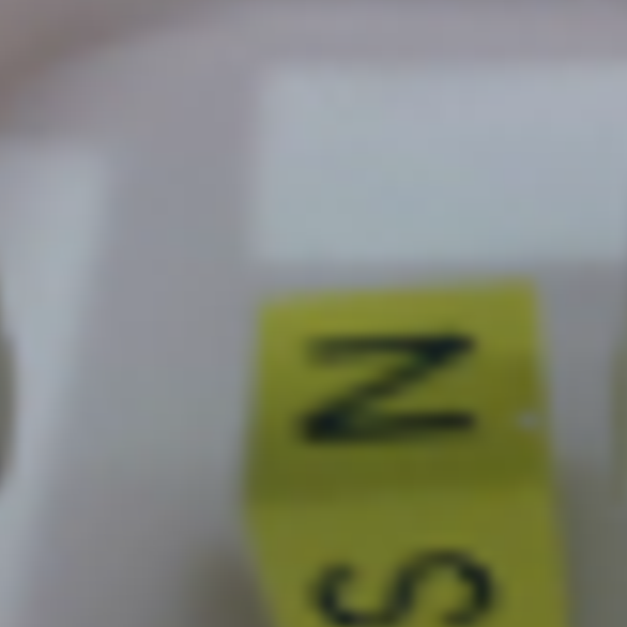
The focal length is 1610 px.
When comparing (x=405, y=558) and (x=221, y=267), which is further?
(x=221, y=267)

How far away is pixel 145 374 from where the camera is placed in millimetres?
227

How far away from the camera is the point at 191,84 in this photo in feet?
0.888

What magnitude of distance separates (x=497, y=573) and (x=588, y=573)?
0.031 m

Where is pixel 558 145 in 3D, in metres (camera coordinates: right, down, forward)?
(0.038, -0.026, 0.252)

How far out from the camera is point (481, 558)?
0.554 ft

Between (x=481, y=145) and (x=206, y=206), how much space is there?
0.145 feet

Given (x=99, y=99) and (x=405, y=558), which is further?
(x=99, y=99)

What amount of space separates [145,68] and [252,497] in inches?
5.01

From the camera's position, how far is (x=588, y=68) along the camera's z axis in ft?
0.868

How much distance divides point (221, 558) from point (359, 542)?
4.2 cm

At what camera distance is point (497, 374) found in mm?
169

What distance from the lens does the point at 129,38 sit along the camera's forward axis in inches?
10.97

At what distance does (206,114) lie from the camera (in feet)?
0.870

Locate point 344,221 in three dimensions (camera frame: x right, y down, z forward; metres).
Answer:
(0.005, -0.014, 0.245)

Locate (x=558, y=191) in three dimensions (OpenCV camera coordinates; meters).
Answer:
(0.037, -0.019, 0.245)

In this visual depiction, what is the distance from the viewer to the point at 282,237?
24.4cm

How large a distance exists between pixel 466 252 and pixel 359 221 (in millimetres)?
18

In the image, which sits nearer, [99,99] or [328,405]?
[328,405]

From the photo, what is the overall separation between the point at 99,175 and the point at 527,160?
0.221 ft

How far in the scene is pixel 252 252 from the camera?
0.242m
